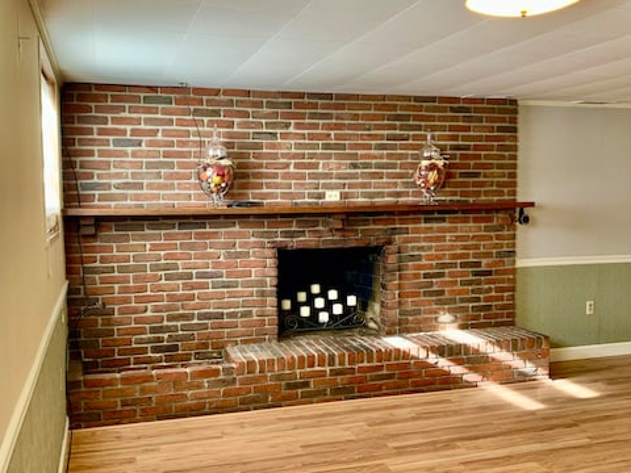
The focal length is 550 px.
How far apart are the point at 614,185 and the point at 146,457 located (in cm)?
427

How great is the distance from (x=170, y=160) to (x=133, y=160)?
242 millimetres

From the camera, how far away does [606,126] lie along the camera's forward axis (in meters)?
4.81

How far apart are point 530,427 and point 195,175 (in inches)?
105

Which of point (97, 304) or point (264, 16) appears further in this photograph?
point (97, 304)

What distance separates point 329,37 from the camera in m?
2.59

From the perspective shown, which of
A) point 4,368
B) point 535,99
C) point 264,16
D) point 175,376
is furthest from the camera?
point 535,99

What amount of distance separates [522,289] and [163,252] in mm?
2903

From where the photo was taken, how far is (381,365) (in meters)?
3.91

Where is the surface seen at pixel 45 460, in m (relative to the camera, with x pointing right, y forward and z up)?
(-1.00, 1.98, -0.83)

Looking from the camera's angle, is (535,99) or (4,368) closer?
(4,368)

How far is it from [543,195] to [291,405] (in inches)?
106

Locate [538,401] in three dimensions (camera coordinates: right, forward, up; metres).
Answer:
(1.50, 3.86, -1.12)

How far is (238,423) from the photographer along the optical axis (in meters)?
3.41

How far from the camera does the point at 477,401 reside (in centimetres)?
387

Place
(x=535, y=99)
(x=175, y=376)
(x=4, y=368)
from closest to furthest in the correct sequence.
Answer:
(x=4, y=368), (x=175, y=376), (x=535, y=99)

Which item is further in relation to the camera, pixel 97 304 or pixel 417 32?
pixel 97 304

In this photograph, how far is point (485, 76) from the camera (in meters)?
3.54

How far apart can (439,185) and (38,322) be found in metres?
3.08

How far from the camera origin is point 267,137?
12.8 feet

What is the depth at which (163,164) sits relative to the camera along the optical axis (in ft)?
12.1

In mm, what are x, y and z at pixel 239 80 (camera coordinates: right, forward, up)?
(-489, 3547, 1004)

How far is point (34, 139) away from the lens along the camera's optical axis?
201 centimetres
